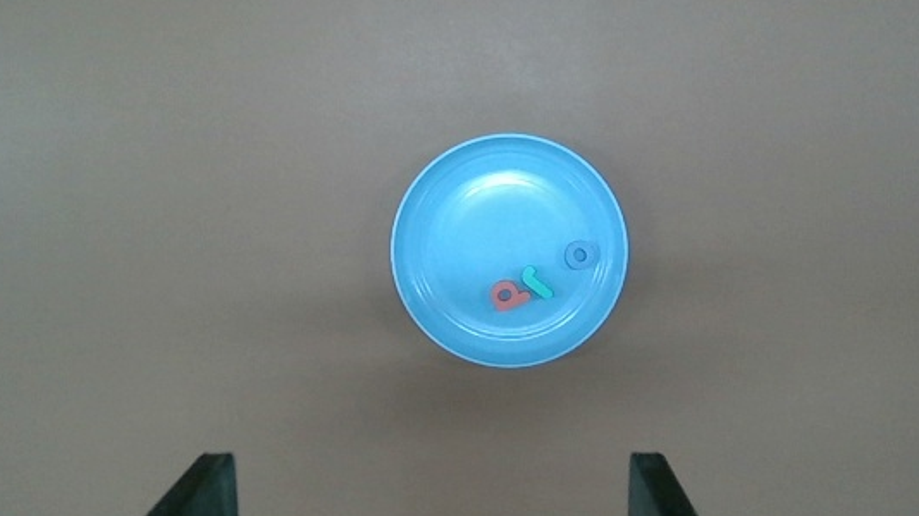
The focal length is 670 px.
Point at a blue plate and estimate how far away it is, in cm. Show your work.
Pixel: (508, 234)
Opposite edges: (391, 251), (627, 251)
Apparent size = 627 - 391 = 236 px
Actual size: about 19.8 cm
Distance from the camera = focal length * actual size / apparent size = 670 * 19.8 / 236 = 56.2 cm
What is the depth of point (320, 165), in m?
0.58
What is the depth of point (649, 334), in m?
0.59
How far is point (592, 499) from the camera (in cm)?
60.1
